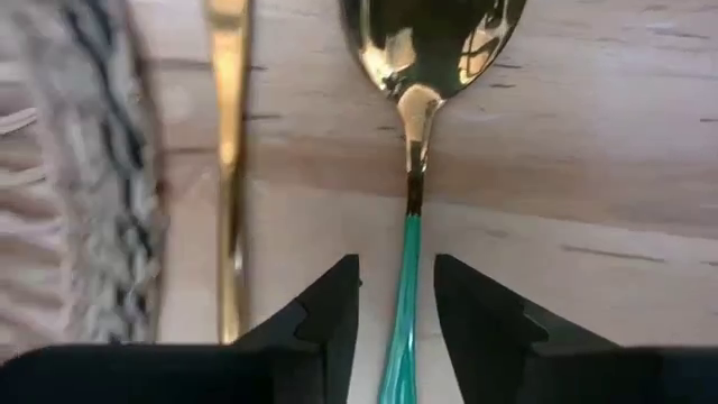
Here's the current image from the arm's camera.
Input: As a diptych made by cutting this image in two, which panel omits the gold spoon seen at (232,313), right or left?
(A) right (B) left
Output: (A)
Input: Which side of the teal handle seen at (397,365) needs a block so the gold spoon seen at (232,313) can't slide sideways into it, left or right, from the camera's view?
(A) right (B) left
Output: (B)
